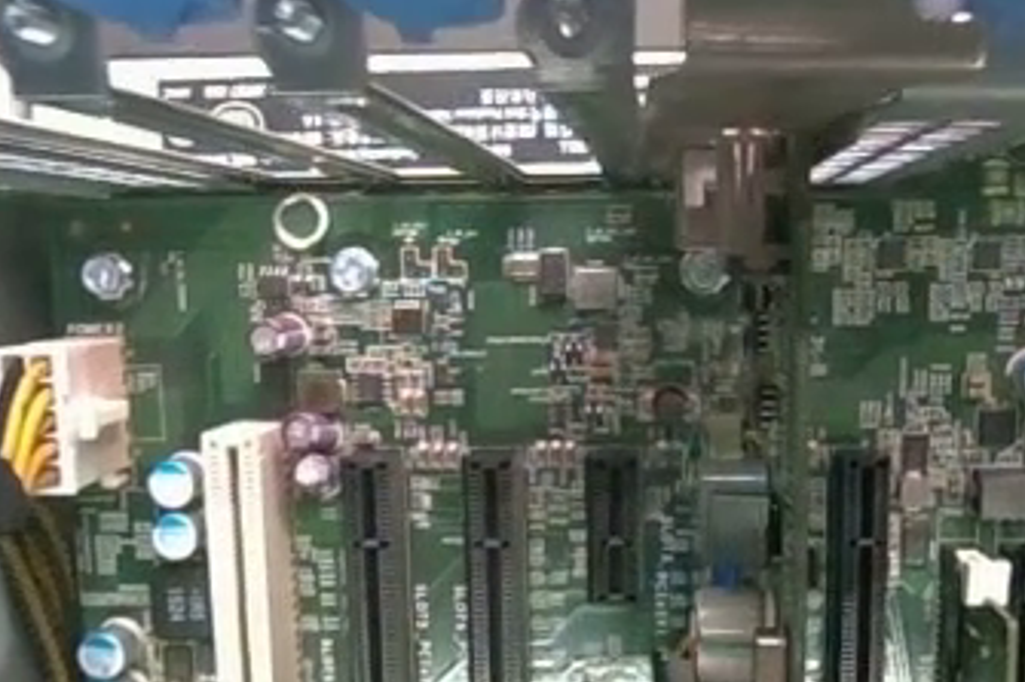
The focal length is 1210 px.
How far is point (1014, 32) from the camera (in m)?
0.088
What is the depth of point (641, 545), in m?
0.206
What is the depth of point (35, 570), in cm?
20.1
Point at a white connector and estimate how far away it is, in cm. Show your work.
Pixel: (252, 579)
Endpoints: (219, 679), (298, 673)
Apparent size = √((298 − 219)² + (679 − 673)²) = 79 px
Physical size ≈ 1.3 cm
Distance from the camera = focal length × physical size ÷ apparent size = 1210 × 1.3 ÷ 79 = 19.9 cm
